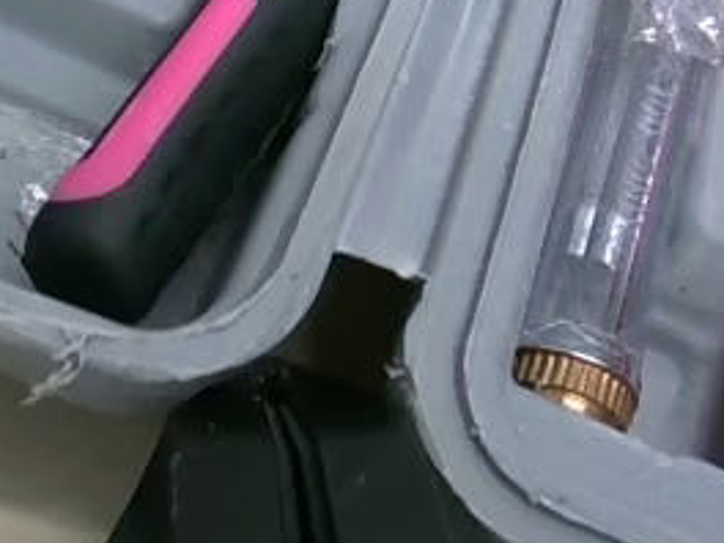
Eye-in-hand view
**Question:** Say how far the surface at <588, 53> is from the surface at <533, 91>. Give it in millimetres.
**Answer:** 10

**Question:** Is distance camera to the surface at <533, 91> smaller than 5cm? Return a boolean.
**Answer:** false

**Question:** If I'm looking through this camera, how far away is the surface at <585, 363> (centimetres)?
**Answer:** 9.9

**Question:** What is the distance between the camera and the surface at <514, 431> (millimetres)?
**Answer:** 88

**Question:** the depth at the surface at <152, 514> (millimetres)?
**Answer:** 75

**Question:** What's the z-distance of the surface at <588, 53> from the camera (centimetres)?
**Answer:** 11.3

